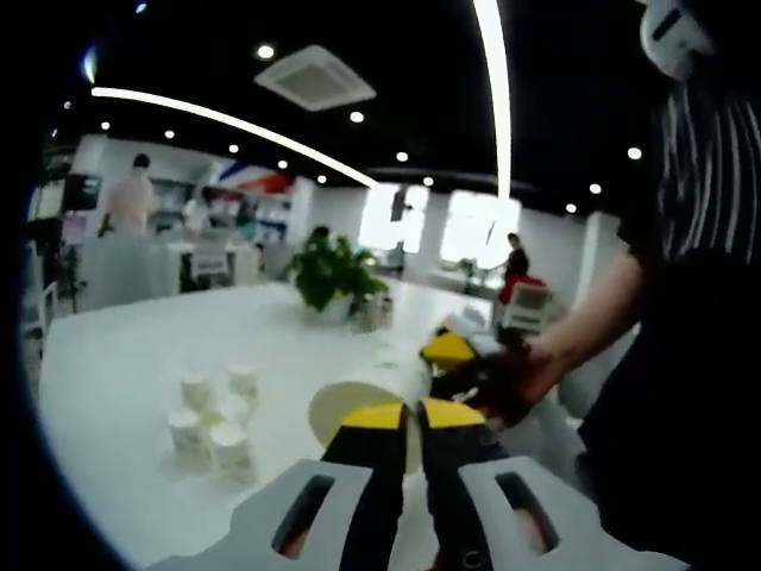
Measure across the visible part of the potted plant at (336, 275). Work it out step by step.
True span ~ 31.4 cm
Edge pixels: (309, 237), (357, 305)
Span in the image = sqrt((357 - 309)**2 + (305 - 237)**2) = 83 px
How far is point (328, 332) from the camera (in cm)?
82.0
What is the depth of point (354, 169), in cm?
504.9
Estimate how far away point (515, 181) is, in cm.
435.2
